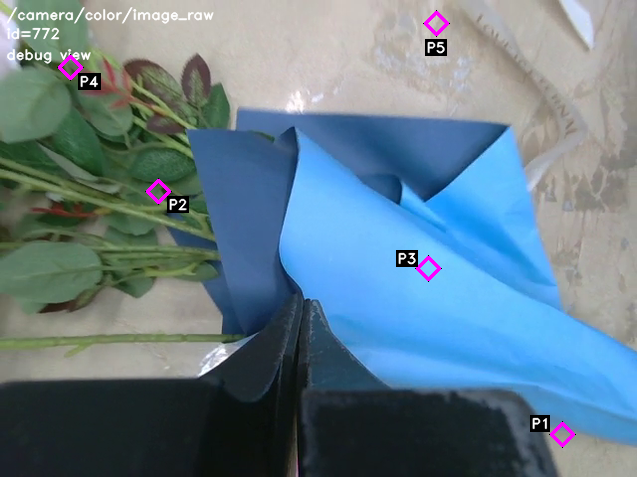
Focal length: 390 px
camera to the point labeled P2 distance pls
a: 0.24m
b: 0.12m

a

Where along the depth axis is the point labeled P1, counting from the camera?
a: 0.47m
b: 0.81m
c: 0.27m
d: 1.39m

c

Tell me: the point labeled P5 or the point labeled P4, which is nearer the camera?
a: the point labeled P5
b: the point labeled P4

b

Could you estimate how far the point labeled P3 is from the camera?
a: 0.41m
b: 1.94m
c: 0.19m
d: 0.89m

c

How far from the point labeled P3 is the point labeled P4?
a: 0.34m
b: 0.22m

b

